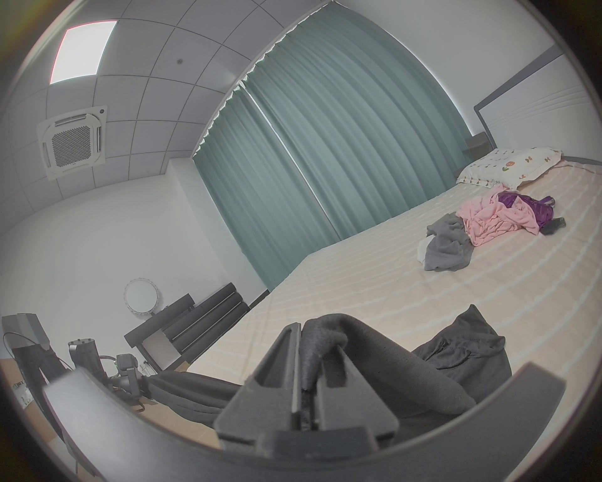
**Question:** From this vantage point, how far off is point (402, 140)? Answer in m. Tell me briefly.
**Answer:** Point (402, 140) lies at roughly 1.17 m from the camera.

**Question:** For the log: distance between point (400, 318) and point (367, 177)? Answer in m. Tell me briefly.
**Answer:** Between point (400, 318) and point (367, 177), the distance is 1.43 m.

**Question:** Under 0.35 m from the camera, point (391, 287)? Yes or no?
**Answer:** No.

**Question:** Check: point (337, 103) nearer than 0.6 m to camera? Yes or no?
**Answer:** No.

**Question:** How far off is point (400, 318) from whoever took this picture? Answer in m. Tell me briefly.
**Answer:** The estimated depth of point (400, 318) from the camera is 0.33 m.

